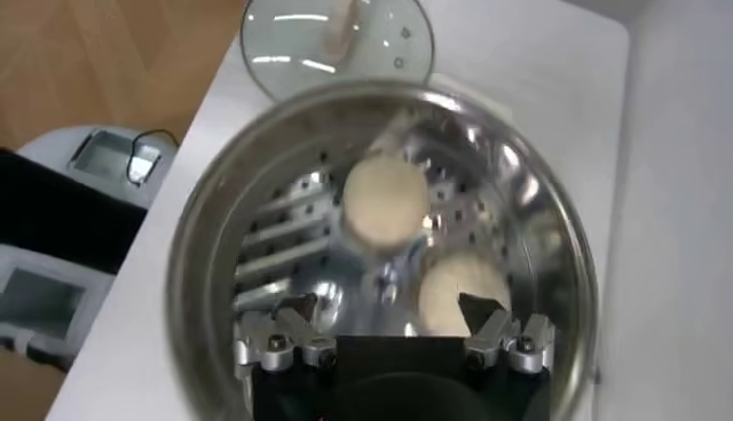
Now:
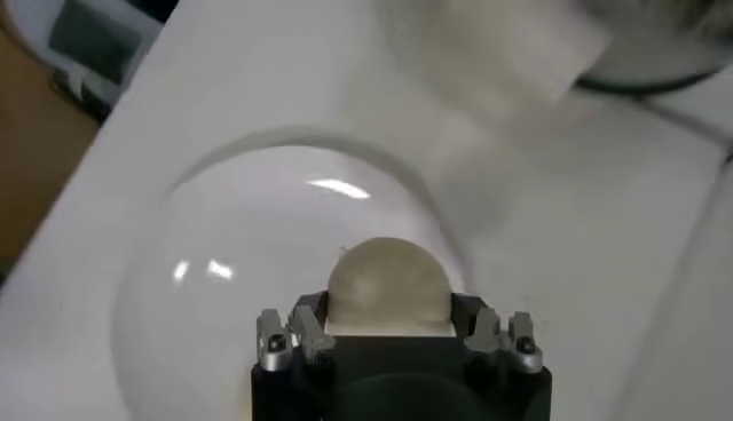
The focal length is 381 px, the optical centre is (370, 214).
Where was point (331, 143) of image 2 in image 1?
out of view
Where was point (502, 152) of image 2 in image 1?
out of view
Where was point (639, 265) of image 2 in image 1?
out of view
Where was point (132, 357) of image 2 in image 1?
out of view
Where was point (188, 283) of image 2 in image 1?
out of view
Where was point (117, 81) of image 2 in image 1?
[62, 332]
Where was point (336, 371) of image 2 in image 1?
on the gripper
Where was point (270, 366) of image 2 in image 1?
on the gripper
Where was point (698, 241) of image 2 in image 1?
out of view
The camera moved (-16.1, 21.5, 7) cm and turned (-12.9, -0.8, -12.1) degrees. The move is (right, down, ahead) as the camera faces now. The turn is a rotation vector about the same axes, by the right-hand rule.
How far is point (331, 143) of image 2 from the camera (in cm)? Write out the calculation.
Match in image 1: out of view, so can't triangulate
Estimated depth ≈ 37.5 cm
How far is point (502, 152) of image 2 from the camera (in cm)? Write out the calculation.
Match in image 1: out of view, so can't triangulate
Estimated depth ≈ 40.7 cm
